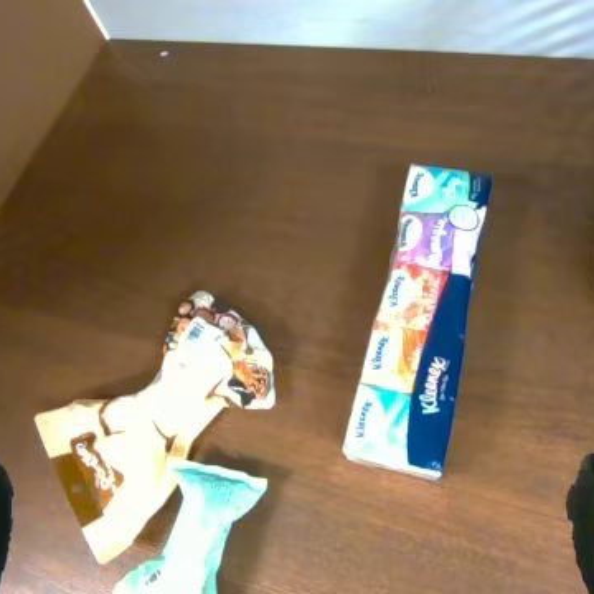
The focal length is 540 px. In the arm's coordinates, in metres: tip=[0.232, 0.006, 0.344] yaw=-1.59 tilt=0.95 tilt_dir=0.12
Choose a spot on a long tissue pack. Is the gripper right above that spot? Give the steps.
Long tissue pack: at (400, 426)
Spot straight below the gripper: (396, 557)
Gap right in the picture ≈ 0.010 m
Gap up in the picture ≈ 0.086 m
Picture right, in the arm's axes = (cos(yaw), sin(yaw)) = (cos(-1.59), sin(-1.59)) = (-0.019, -1.000)
Picture up, in the arm's axes = (-sin(yaw), cos(yaw)) = (1.000, -0.019)
Move = gap right × picture right + gap up × picture up = 0.010 × (-0.019, -1.000) + 0.086 × (1.000, -0.019) = (0.086, -0.012) m
Goal = tip + move = (0.232, 0.006) + (0.086, -0.012) = (0.318, -0.006) m
Length of the move = √(0.086² + (-0.012)²) = 0.087 m
Lined up (within 0.02 m)? 0.087 ≥ 0.02, so no
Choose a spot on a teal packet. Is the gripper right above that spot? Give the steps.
Teal packet: at (223, 492)
Spot straight below the gripper: (396, 557)
Gap right in the picture ≈ -0.133 m
Gap up in the picture ≈ 0.045 m
Picture right, in the arm's axes = (cos(yaw), sin(yaw)) = (cos(-1.59), sin(-1.59)) = (-0.019, -1.000)
Picture up, in the arm's axes = (-sin(yaw), cos(yaw)) = (1.000, -0.019)
Move = gap right × picture right + gap up × picture up = -0.133 × (-0.019, -1.000) + 0.045 × (1.000, -0.019) = (0.048, 0.132) m
Goal = tip + move = (0.232, 0.006) + (0.048, 0.132) = (0.280, 0.138) m
Length of the move = √(0.048² + 0.132²) = 0.140 m
Lined up (within 0.02 m)? 0.140 ≥ 0.02, so no
